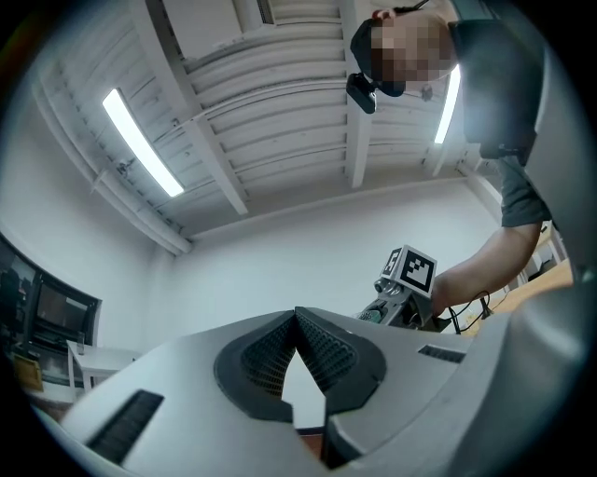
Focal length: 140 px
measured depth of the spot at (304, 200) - 1.95 m.
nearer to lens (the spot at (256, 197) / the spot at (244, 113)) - The spot at (244, 113).
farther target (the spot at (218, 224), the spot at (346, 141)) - The spot at (218, 224).
